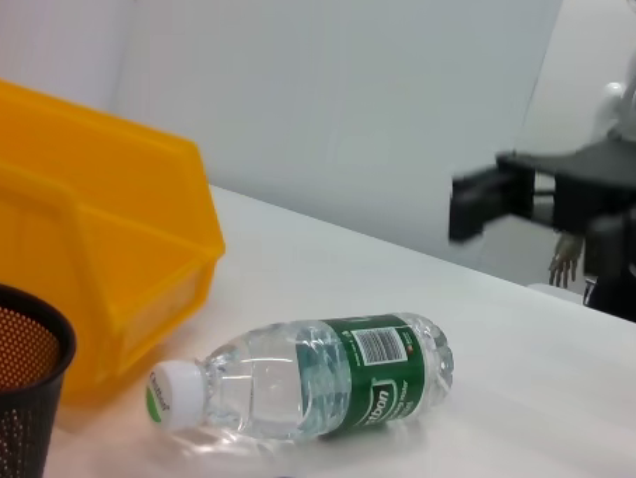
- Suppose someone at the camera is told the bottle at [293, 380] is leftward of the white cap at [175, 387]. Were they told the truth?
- No
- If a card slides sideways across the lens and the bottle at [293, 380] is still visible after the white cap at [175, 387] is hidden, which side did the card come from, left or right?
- Left
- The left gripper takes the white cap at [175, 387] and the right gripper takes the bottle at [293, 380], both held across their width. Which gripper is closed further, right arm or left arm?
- Left arm
